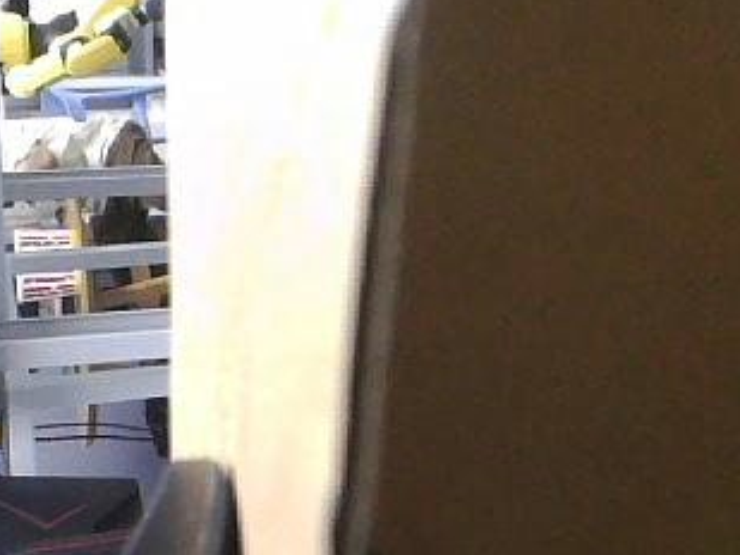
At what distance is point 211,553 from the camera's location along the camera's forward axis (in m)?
0.096

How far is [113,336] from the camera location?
7.007 feet

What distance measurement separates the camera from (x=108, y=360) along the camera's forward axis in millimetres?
2157

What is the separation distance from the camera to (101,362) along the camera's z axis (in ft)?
7.084

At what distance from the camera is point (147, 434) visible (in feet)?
9.613
